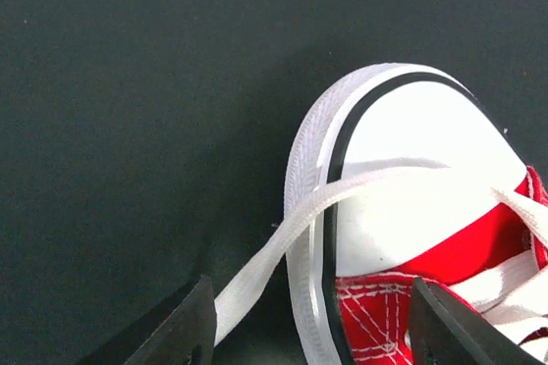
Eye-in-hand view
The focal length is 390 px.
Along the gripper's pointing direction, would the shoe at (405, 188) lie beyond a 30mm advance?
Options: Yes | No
No
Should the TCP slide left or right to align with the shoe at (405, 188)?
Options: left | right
right
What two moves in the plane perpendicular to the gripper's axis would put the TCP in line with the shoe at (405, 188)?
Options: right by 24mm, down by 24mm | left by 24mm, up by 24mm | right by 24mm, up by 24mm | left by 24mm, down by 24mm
right by 24mm, up by 24mm
